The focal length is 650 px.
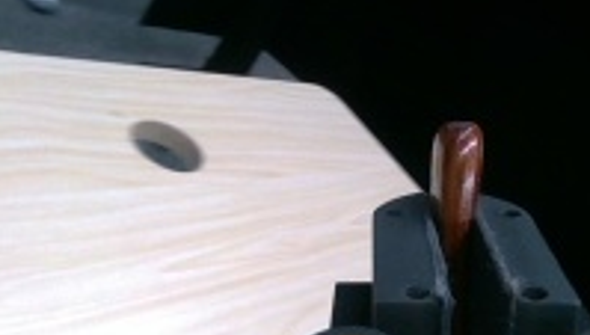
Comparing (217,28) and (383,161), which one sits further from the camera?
(217,28)

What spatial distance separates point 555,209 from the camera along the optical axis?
1.335 meters

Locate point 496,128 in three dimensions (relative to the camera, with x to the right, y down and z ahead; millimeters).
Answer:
(459, -88, 1421)

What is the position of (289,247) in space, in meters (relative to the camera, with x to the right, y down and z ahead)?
(-0.003, 0.053, 0.426)

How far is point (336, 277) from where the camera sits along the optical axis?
0.428 meters

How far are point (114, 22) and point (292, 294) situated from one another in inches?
67.99

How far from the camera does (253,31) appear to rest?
1.678 meters

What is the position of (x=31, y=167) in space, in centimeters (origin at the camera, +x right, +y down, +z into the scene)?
(-13.6, 0.1, 36.2)

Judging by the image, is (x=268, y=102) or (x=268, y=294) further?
(x=268, y=102)

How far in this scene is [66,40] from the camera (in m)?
1.768

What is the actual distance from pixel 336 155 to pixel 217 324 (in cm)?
24.5

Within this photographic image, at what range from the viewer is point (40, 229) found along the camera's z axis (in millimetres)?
333

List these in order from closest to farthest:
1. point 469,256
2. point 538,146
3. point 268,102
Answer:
point 469,256 < point 268,102 < point 538,146

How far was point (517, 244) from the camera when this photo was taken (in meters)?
0.086

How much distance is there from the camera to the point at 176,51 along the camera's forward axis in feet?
6.661

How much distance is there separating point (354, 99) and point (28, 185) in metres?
1.378

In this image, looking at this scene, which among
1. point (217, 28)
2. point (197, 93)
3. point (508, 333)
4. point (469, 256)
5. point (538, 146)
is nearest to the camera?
point (508, 333)

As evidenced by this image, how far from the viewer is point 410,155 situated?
157.8 cm

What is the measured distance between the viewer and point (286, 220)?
44.8cm

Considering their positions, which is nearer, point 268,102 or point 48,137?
point 48,137

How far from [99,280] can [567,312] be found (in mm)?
288

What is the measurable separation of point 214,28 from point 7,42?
475 millimetres

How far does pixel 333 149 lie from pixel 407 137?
1.046 m
